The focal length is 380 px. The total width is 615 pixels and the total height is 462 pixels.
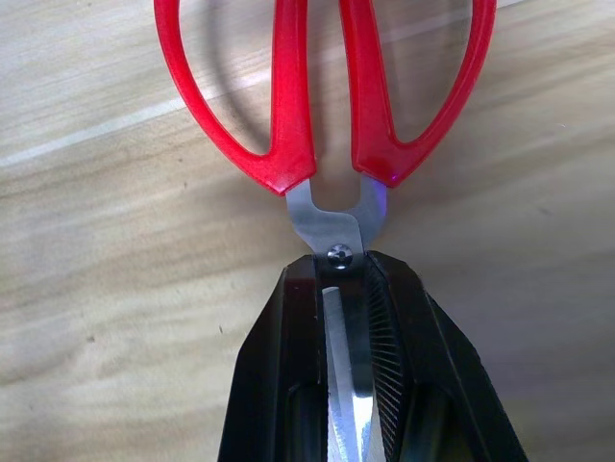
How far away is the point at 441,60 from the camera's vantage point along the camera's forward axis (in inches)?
4.49

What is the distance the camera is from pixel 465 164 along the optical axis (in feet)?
0.354

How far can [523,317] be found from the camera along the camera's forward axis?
10.2 centimetres

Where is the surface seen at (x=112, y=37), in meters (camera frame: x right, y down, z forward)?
(-0.069, -0.072, 0.136)

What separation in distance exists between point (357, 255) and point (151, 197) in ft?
0.235

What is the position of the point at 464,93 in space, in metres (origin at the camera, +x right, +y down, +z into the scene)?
(0.043, -0.038, 0.100)

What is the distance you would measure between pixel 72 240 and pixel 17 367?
1.79 inches

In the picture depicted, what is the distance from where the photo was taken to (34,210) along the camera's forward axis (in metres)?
0.131

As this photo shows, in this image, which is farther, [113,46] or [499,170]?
[113,46]

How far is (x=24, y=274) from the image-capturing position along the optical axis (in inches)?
5.06

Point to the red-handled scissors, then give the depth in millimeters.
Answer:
[292, 106], 100 millimeters

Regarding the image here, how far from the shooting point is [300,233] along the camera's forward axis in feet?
0.327

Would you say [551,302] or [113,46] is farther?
[113,46]

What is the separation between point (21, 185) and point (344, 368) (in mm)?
128

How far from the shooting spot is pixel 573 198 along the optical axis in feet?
0.344

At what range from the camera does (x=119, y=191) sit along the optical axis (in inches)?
4.98

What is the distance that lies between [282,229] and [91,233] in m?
0.065
